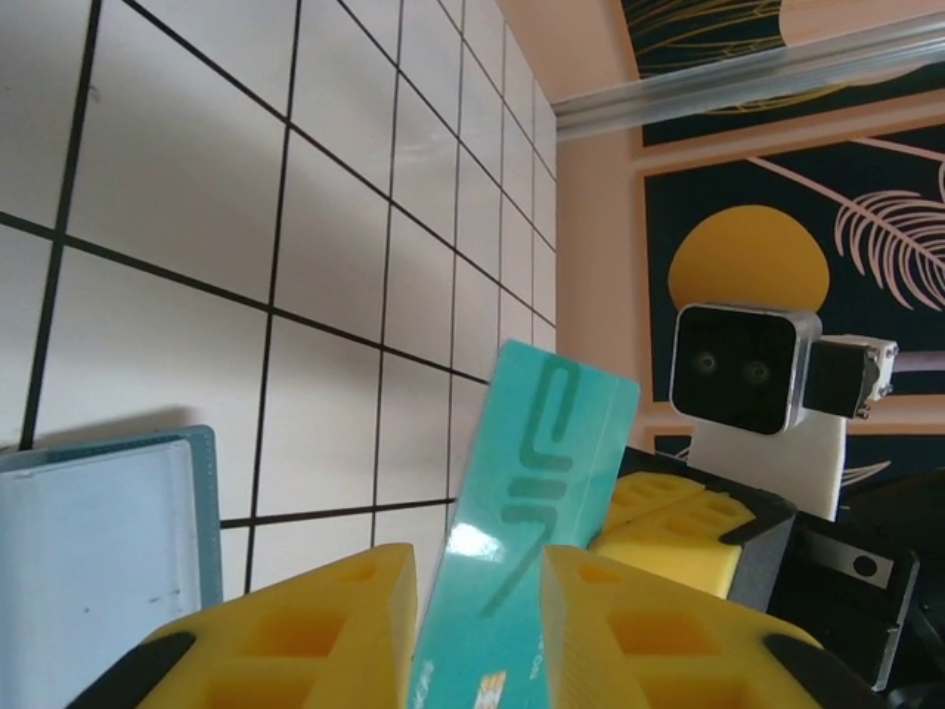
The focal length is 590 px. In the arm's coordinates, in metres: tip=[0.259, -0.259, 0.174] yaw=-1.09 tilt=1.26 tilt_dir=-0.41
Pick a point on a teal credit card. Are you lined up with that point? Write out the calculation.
Teal credit card: pixel (538, 458)
Spot straight below the gripper: left of the picture
Error right in the picture ≈ 0.027 m
Error up in the picture ≈ 0.017 m
Picture right, in the arm's axes = (cos(yaw), sin(yaw)) = (cos(-1.09), sin(-1.09)) = (0.462, -0.887)
Picture up, in the arm's axes = (-sin(yaw), cos(yaw)) = (0.887, 0.462)
Move = error right × picture right + error up × picture up = 0.027 × (0.462, -0.887) + 0.017 × (0.887, 0.462) = (0.028, -0.016) m
New position = tip + move = (0.259, -0.259) + (0.028, -0.016) = (0.287, -0.275) m
Distance to move = √(0.028² + (-0.016)²) = 0.032 m
Lined up (within 0.02 m)? 0.032 ≥ 0.02, so no
